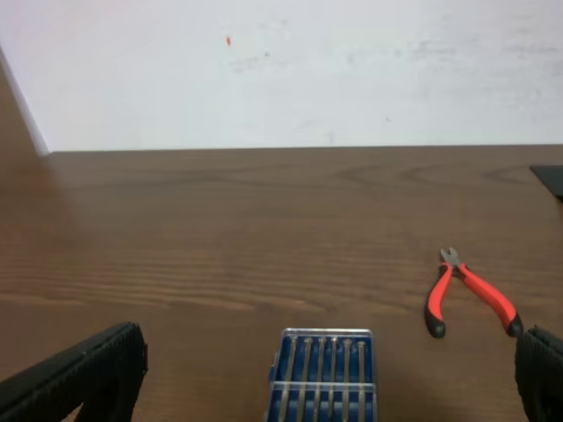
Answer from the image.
fingertips → the handle at pixel (432, 311) (millimetres) = 227
